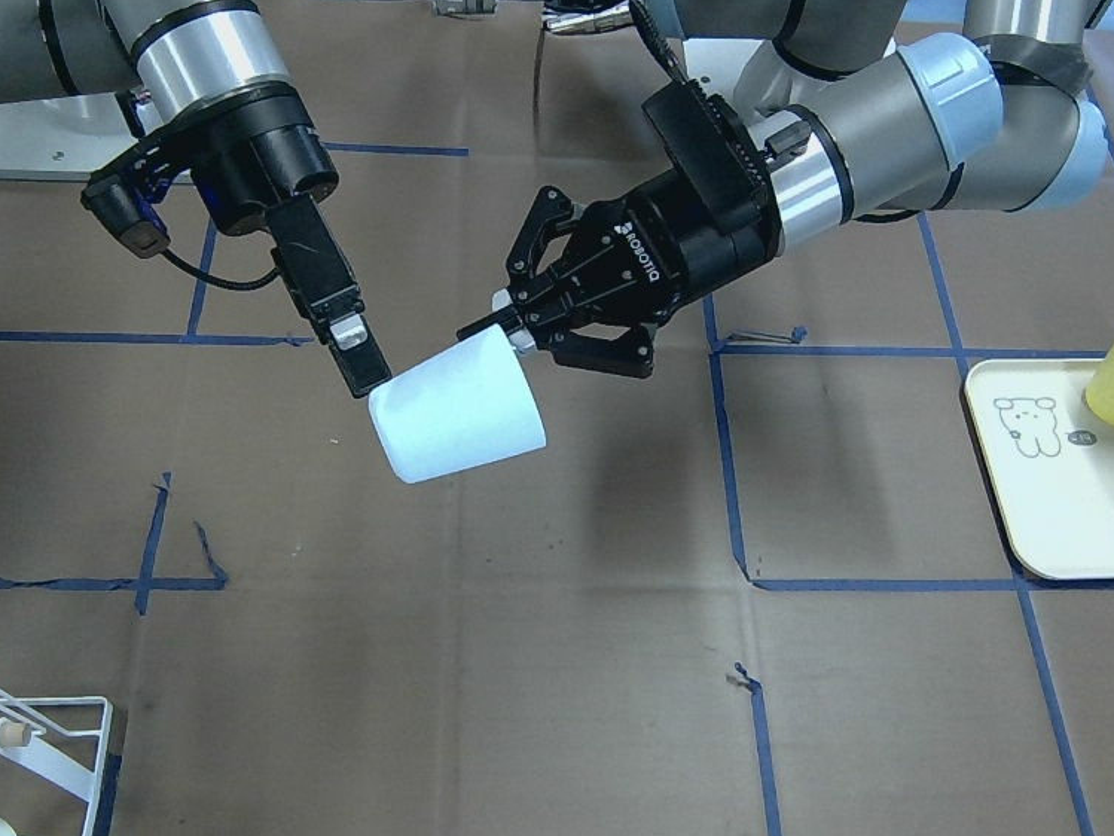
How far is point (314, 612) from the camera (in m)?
0.836
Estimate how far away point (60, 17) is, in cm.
63.0
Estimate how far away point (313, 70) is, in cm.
114.7
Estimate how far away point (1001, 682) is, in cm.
83.3
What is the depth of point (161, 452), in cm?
90.3
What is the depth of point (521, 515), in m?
0.883
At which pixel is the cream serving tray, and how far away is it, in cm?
(1076, 488), 92.3 cm
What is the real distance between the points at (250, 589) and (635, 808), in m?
0.349
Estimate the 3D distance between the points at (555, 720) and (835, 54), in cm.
68.2
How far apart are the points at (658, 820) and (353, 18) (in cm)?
91.6
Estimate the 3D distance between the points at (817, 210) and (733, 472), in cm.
36.7
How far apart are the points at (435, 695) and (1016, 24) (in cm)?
62.2
